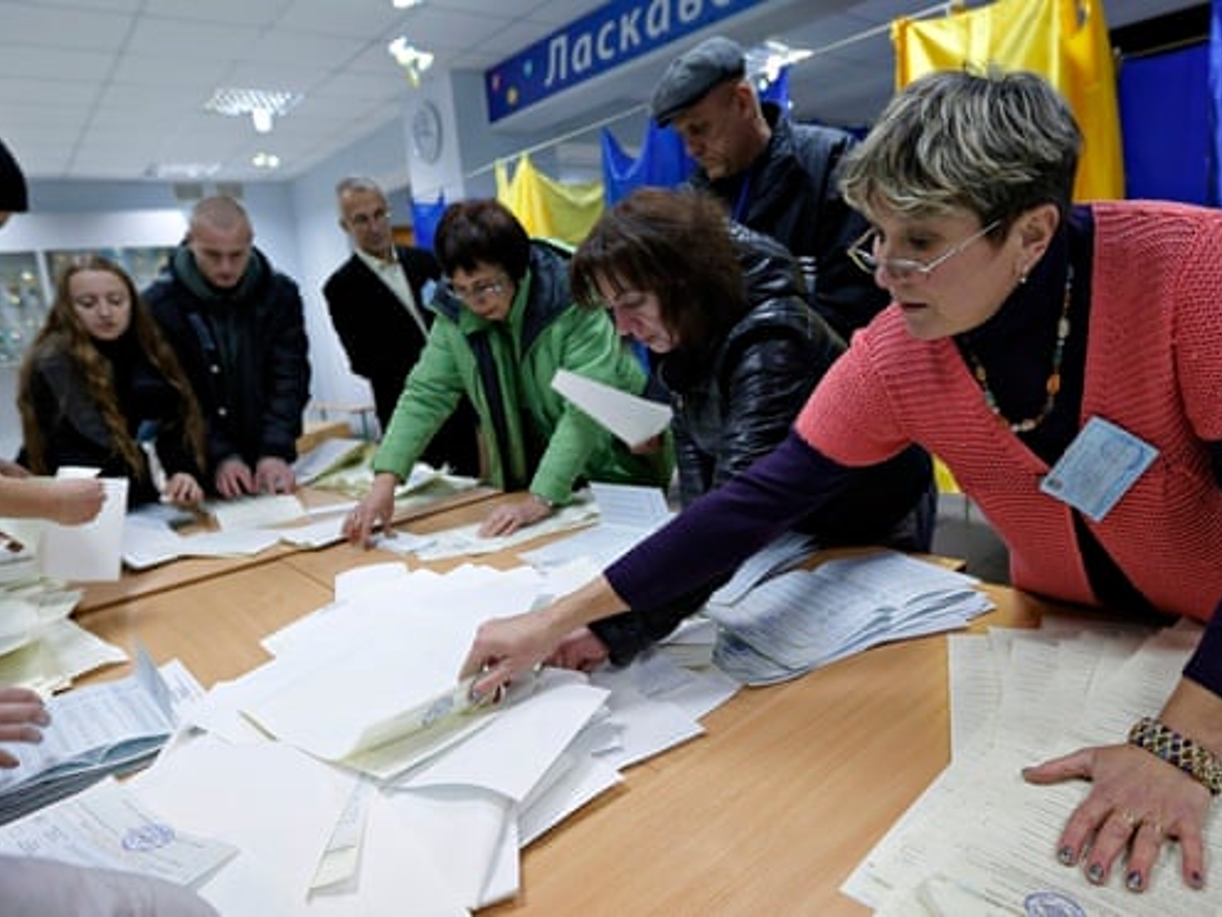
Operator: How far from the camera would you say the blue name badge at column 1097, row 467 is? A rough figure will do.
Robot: 89 cm
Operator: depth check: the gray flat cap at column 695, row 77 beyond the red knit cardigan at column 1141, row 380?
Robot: yep
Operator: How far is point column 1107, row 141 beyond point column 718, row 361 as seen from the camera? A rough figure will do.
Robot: 120 cm
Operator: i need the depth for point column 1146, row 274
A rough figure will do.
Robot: 84 cm
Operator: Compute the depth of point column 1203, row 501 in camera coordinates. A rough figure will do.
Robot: 90 cm
